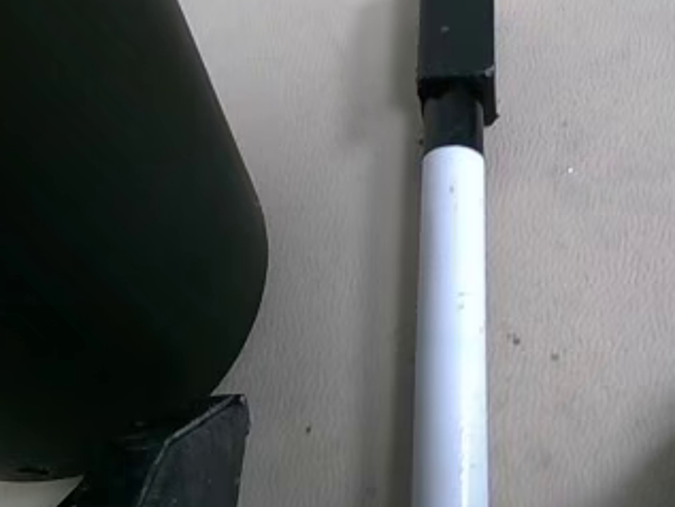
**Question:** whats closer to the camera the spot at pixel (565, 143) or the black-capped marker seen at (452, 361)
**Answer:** the black-capped marker seen at (452, 361)

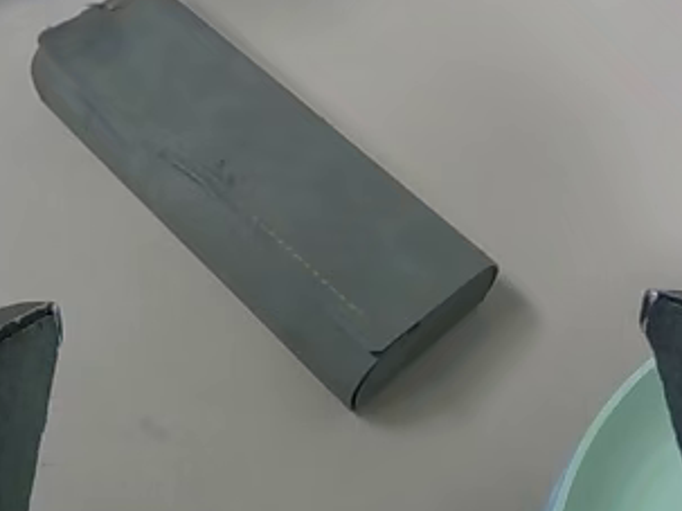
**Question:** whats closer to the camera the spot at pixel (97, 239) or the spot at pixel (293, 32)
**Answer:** the spot at pixel (97, 239)

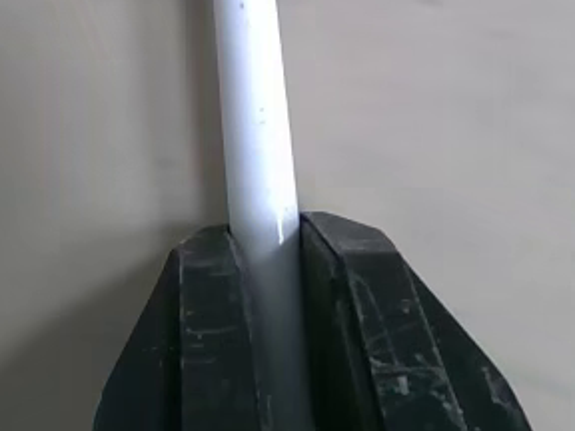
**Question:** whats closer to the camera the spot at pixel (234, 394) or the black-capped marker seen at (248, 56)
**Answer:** the spot at pixel (234, 394)

